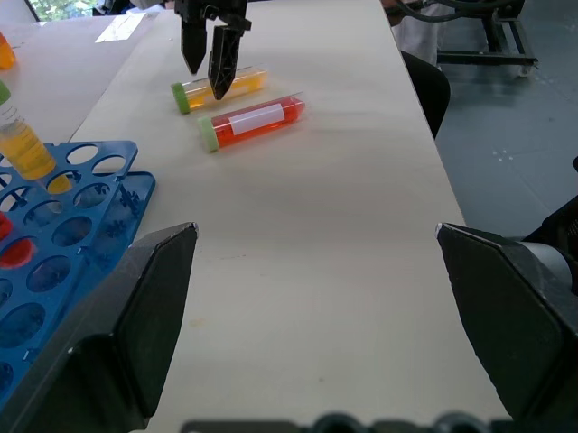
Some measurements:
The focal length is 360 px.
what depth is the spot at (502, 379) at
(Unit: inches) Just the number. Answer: 2.9
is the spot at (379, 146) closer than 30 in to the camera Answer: Yes
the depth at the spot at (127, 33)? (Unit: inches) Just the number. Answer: 25.0
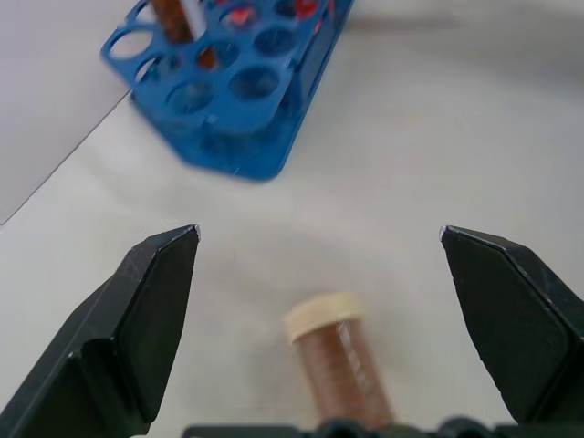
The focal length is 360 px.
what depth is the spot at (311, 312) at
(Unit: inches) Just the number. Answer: 6.6
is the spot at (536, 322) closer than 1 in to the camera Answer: No
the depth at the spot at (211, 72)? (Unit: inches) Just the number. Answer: 8.6
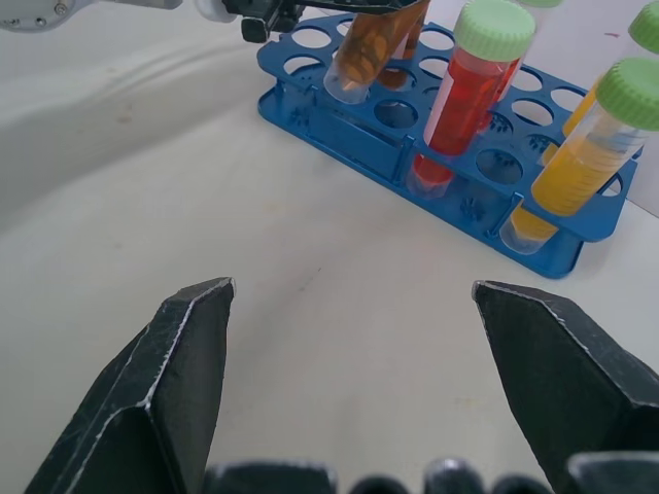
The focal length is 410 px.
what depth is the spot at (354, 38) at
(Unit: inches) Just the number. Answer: 9.3
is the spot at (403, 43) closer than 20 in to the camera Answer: Yes
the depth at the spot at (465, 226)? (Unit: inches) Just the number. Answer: 10.6
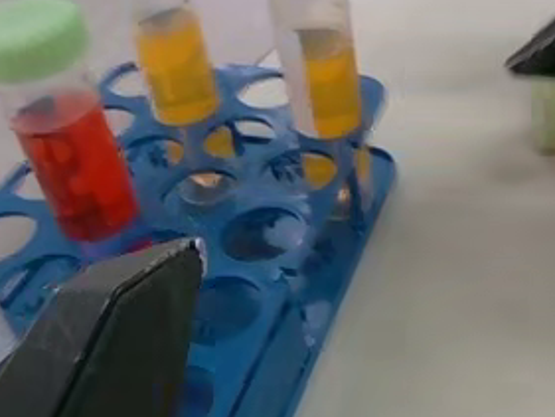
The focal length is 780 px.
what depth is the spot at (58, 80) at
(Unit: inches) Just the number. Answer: 10.0
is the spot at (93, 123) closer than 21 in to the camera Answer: Yes
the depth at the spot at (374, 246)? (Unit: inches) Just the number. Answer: 12.9
